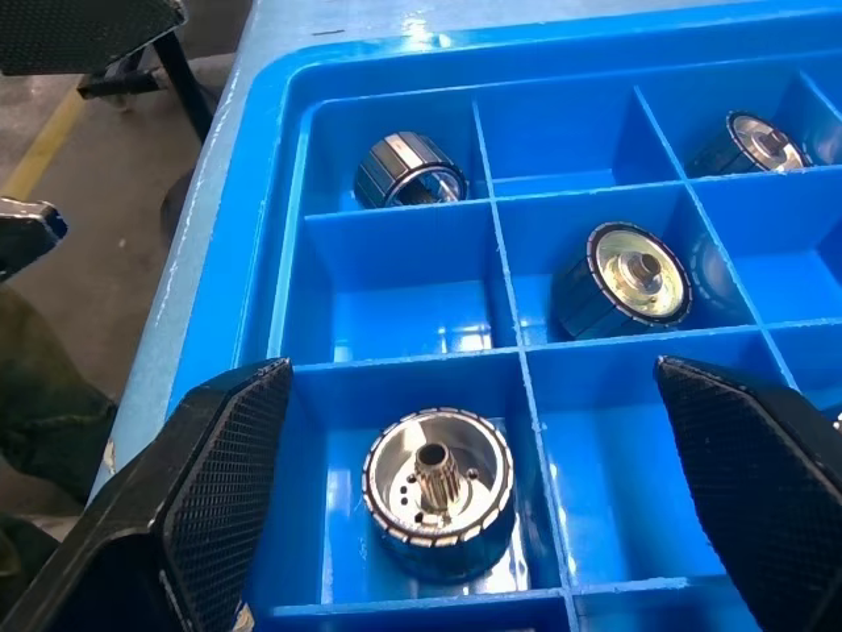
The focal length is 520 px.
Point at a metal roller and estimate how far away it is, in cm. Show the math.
Location: (440, 468)
Endpoints: (438, 408), (438, 581)
Apparent span = 581 − 408 = 173 px
Real span ≈ 4.0 cm
Distance = focal length × real span ÷ apparent span = 520 × 4.0 ÷ 173 = 12.0 cm
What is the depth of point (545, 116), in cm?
18.2
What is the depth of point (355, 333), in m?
0.17
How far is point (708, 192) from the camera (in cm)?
15.2
